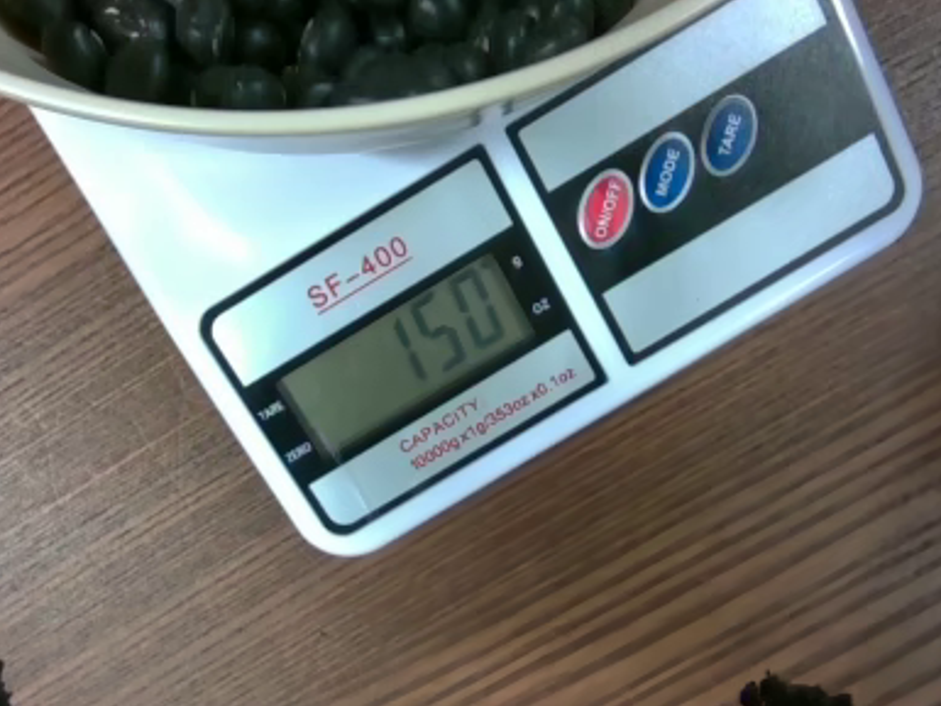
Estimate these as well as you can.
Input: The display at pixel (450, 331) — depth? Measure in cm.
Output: 16.4 centimetres
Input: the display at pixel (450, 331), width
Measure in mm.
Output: 21 millimetres
